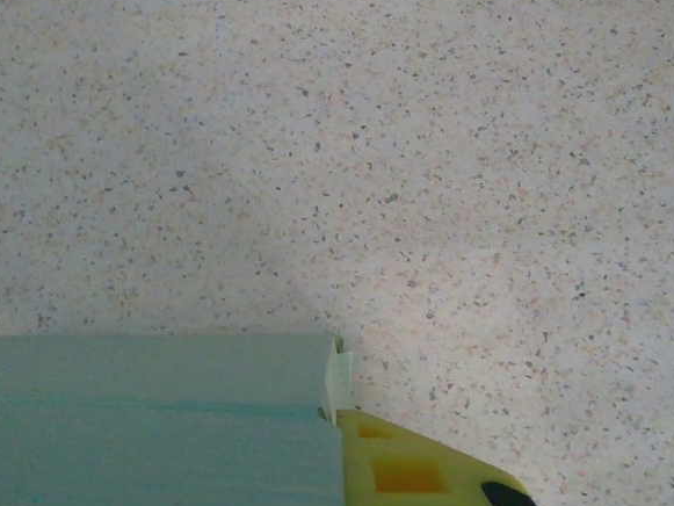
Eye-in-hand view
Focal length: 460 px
Looking through the camera, the surface at 325,223 is about 22.8 centimeters away.
The surface at 581,19 and the surface at 581,324 are 16.9 centimeters apart.
The distance separating the surface at 325,223 and the surface at 425,33 is roughly 12.2 centimeters.
The surface at 581,324 has a depth from the camera of 21.7 centimeters.
Comparing how far the surface at 523,364 and the surface at 581,19 are from the camera, the nearer is the surface at 523,364.
